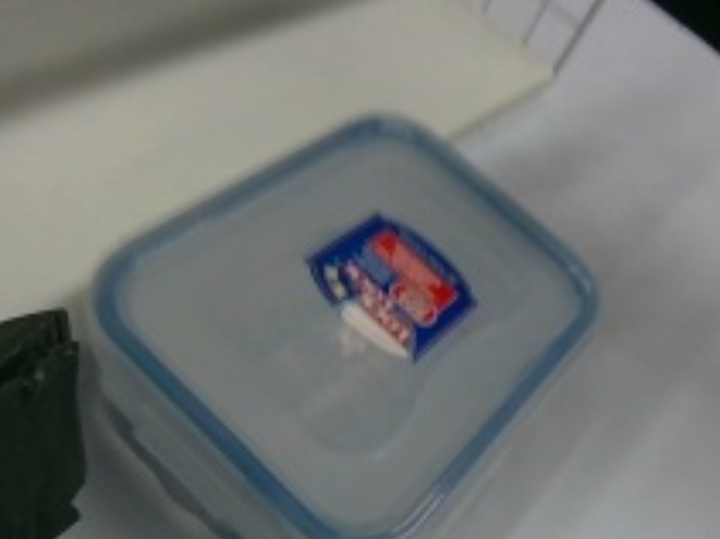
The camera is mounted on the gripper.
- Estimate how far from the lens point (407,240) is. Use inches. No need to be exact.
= 8
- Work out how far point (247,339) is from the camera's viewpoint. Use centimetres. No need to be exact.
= 16
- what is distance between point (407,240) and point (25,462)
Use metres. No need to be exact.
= 0.13
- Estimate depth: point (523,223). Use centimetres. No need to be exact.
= 22
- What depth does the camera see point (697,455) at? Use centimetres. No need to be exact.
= 25
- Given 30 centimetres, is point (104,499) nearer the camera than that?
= Yes
